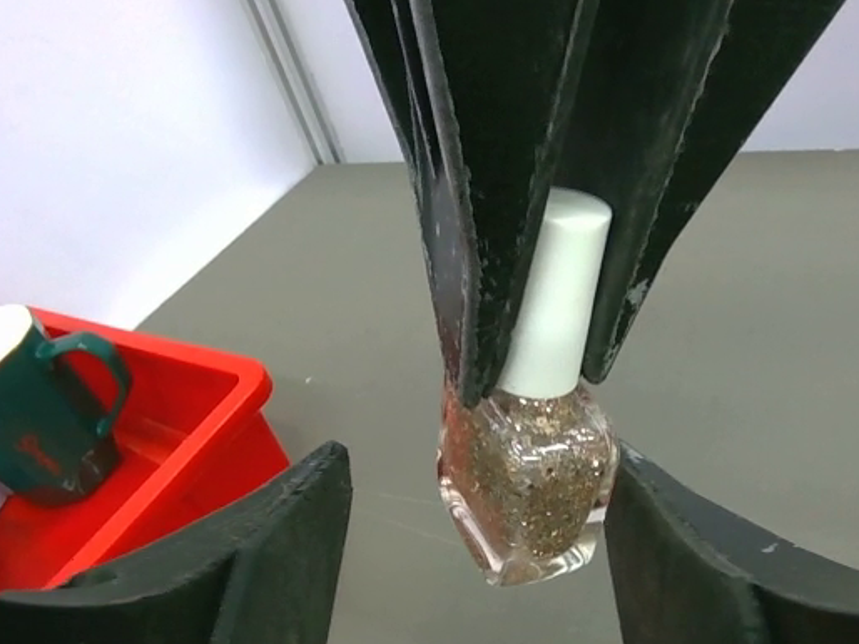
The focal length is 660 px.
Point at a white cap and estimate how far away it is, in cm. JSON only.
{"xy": [543, 367], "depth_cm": 10.1}
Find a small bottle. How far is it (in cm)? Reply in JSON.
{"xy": [528, 459], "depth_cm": 10.4}
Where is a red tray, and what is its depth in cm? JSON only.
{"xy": [198, 445], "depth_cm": 31.4}
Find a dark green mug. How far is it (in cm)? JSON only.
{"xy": [9, 403], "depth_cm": 36.2}
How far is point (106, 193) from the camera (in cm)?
58.1
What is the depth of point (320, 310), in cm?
52.5
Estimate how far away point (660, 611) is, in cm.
10.1
